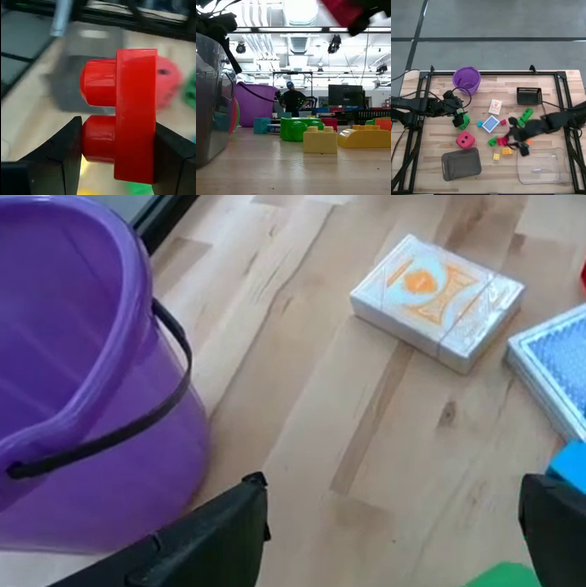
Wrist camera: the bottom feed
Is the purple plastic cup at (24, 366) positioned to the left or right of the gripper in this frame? left
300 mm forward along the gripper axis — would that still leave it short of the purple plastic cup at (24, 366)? No.
